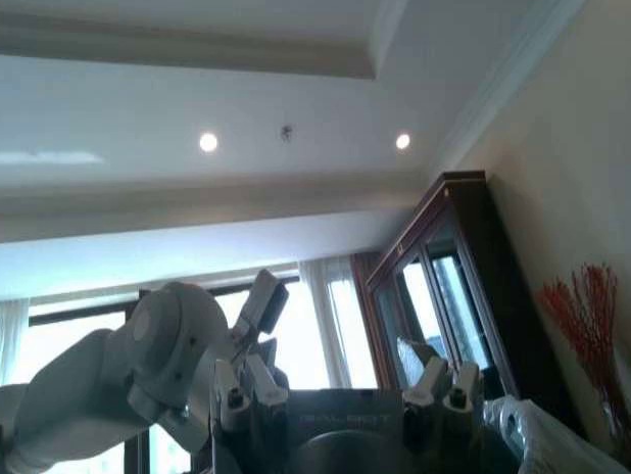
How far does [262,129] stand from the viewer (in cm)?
246.8

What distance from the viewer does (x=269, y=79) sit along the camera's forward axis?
213.9cm

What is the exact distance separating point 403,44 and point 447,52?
0.371 metres

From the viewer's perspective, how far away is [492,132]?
2.567m

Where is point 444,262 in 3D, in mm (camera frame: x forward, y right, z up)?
(2593, 1018, -147)

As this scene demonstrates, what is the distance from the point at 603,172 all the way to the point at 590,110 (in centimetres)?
28.4

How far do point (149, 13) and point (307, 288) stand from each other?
2589mm

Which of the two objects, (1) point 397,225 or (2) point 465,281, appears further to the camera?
(1) point 397,225

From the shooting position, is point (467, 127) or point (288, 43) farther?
point (467, 127)

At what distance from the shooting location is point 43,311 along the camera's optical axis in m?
3.133

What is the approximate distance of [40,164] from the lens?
2233mm

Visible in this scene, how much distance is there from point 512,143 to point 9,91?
124.72 inches

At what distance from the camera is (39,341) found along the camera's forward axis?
3089mm

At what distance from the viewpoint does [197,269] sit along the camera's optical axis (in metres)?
3.372

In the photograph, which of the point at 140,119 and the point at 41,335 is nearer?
the point at 140,119

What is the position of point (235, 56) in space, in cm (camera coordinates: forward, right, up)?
(205.0, -49.2, 83.2)

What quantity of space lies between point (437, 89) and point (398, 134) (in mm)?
431

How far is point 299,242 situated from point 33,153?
85.11 inches

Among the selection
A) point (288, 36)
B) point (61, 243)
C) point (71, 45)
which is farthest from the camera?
point (61, 243)

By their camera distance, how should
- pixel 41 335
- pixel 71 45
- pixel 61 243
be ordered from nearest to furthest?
pixel 71 45 < pixel 61 243 < pixel 41 335

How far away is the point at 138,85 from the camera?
6.404 ft

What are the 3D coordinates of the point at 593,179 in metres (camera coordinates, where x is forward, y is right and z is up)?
(1.928, 1.642, 0.255)

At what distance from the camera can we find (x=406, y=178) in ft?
11.331
